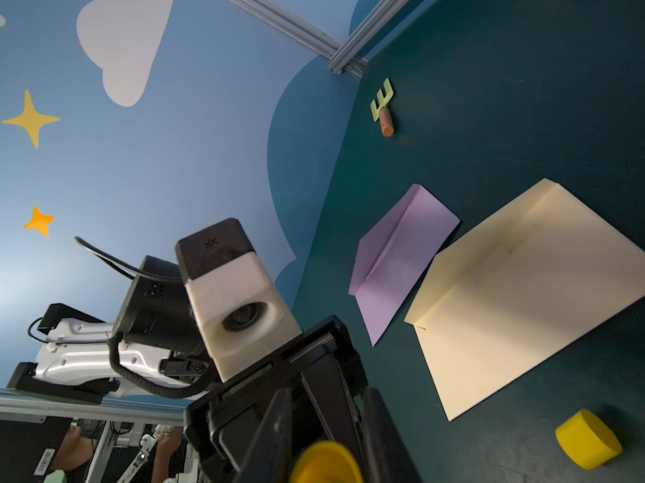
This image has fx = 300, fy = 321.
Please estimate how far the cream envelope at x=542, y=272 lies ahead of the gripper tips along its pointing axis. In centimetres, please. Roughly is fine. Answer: 17
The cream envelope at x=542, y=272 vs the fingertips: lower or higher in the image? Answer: higher
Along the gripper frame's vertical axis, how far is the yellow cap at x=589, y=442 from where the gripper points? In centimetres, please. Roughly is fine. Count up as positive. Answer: -11
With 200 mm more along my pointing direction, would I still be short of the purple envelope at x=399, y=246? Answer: yep
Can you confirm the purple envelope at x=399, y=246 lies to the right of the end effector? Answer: yep
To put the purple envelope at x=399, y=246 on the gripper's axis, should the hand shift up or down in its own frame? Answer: down
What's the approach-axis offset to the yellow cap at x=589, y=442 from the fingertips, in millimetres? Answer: 59
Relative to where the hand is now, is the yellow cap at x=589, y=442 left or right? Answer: right
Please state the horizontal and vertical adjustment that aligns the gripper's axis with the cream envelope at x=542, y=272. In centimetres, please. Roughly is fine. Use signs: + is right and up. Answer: (20, -6)
